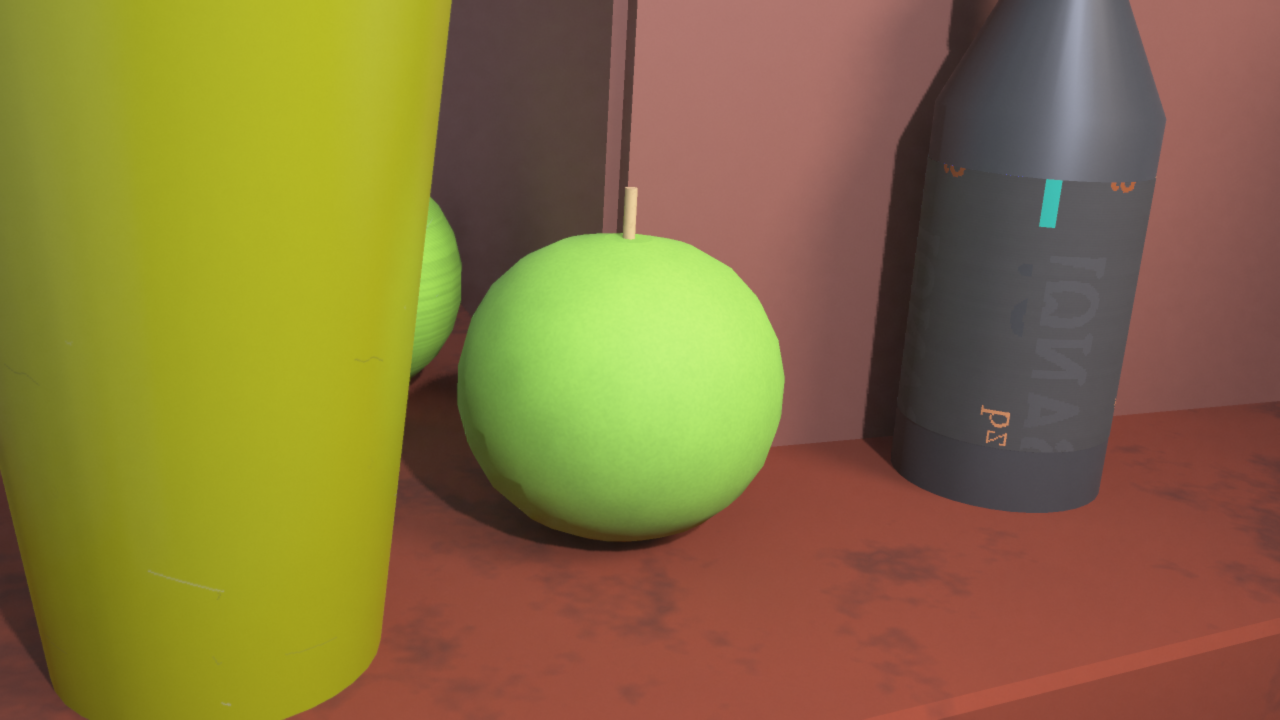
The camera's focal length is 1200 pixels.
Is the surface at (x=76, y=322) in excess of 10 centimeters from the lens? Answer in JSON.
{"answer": true}
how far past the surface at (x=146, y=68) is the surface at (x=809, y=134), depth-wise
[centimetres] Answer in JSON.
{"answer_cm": 14.5}
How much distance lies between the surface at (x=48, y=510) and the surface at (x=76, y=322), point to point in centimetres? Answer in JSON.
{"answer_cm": 3.1}
